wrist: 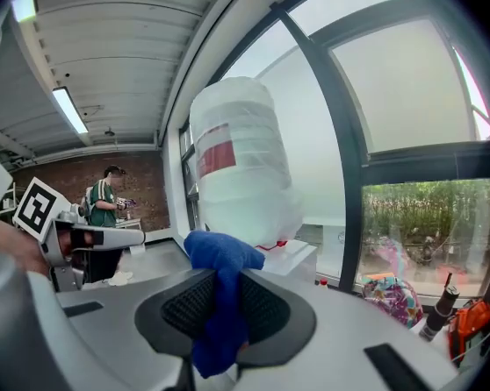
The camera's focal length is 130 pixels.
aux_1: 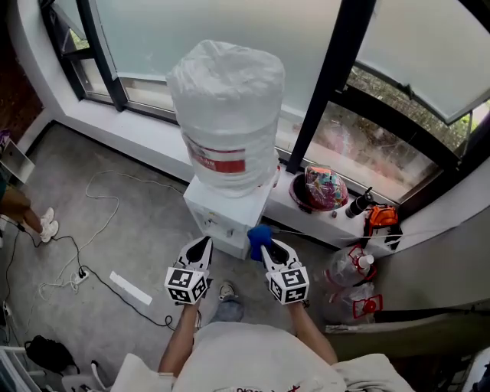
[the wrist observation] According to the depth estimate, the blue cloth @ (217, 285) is 7.2 cm from the camera.
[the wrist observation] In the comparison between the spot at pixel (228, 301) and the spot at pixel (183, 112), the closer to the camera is the spot at pixel (228, 301).
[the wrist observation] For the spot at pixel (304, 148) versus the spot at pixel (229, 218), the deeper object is the spot at pixel (304, 148).
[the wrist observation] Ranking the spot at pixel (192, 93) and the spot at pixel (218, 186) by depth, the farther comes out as the spot at pixel (192, 93).
